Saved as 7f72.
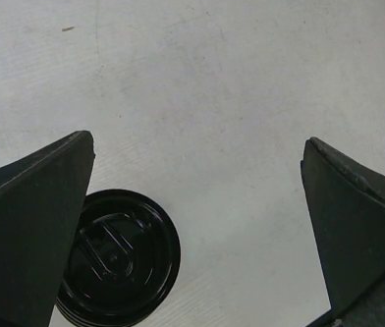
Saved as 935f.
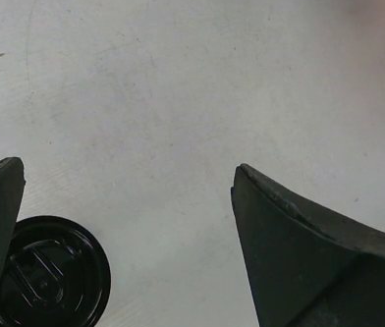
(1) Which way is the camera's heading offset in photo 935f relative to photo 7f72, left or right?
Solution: right
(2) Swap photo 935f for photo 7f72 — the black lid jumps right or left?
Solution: right
